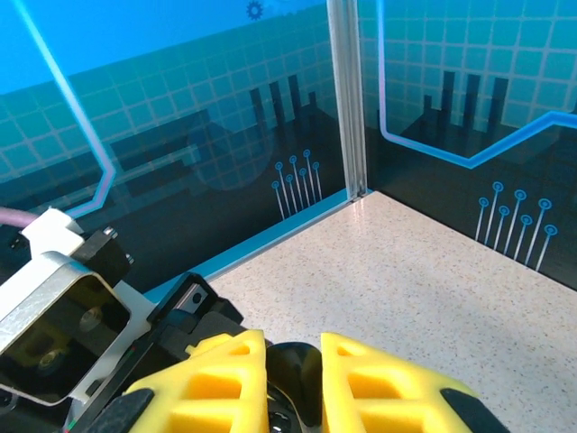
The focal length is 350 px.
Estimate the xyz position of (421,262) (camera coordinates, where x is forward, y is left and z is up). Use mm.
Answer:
(640, -239, -78)

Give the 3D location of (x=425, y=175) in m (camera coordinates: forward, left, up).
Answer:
(0.707, -0.273, 0.090)

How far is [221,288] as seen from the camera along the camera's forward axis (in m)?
0.678

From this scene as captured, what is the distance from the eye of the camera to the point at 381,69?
0.685m

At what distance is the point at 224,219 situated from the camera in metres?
0.753

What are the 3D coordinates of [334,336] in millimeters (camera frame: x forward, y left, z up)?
(87, -11, -29)

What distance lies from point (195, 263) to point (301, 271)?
241 millimetres

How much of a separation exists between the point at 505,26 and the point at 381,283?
0.421 m

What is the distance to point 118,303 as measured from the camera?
137mm

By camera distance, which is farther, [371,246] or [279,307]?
[371,246]

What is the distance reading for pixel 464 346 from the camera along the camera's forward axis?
0.497m

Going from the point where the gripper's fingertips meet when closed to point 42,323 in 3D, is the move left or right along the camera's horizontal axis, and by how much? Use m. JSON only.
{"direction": "left", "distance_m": 0.081}

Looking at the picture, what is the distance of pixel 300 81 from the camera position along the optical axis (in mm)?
710

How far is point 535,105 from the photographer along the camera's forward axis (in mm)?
480

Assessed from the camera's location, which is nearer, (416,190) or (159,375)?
(159,375)

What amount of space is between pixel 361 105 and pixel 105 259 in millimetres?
722

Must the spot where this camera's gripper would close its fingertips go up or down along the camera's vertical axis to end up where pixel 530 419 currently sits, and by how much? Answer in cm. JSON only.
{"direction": "down", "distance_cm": 20.0}

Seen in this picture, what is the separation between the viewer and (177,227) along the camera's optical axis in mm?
702

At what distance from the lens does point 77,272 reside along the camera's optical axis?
4.72 inches

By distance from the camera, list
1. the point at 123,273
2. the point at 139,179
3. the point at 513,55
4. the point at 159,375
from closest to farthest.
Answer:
the point at 159,375 → the point at 123,273 → the point at 513,55 → the point at 139,179

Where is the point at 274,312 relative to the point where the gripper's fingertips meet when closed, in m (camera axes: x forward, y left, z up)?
(0.515, 0.028, -0.124)

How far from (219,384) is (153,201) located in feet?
2.075

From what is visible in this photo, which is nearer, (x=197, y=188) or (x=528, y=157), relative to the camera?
(x=528, y=157)

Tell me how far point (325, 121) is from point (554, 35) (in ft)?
1.417

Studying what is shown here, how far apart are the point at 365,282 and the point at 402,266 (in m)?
0.077

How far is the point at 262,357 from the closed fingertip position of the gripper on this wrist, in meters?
0.019

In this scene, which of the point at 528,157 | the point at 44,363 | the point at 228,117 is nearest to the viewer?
the point at 44,363
